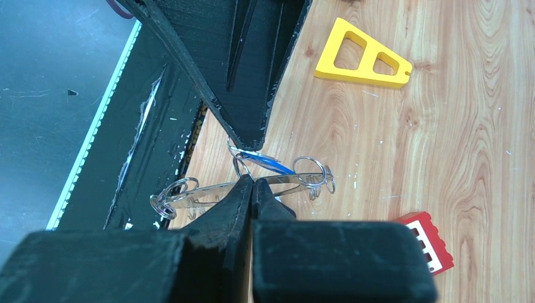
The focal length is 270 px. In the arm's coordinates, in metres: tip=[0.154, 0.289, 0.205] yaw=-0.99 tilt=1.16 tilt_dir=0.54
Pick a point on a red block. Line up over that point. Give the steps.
Red block: at (417, 220)
Where the gripper would land: (248, 208)
Error right in the picture ≈ 0.191 m
Error up in the picture ≈ -0.017 m
Picture right, in the arm's axes = (cos(yaw), sin(yaw)) = (cos(-0.99), sin(-0.99)) = (0.549, -0.836)
Picture up, in the arm's axes = (-sin(yaw), cos(yaw)) = (0.836, 0.549)
Move = error right × picture right + error up × picture up = 0.191 × (0.549, -0.836) + (-0.017) × (0.836, 0.549) = (0.091, -0.169) m
Goal = tip + move = (0.154, 0.289) + (0.091, -0.169) = (0.245, 0.120) m
Length of the move = √(0.091² + (-0.169)²) = 0.192 m
Lined up before the move (within 0.02 m)? 0.192 ≥ 0.02, so no
